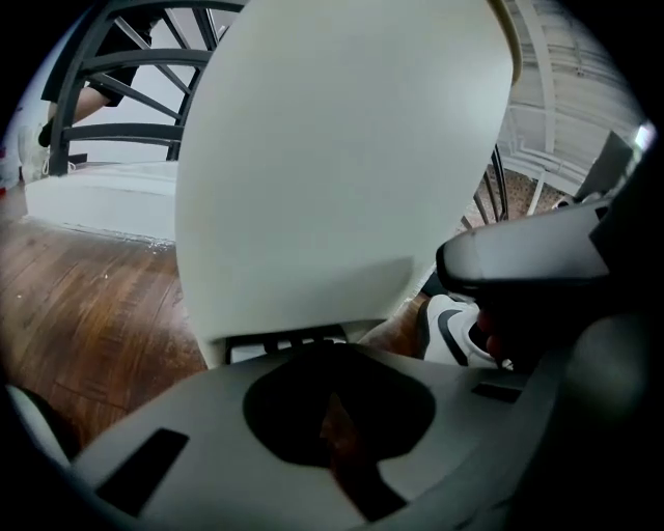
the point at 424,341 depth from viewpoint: 22 centimeters.
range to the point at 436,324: 23 centimeters.
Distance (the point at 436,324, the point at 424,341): 4 centimeters.
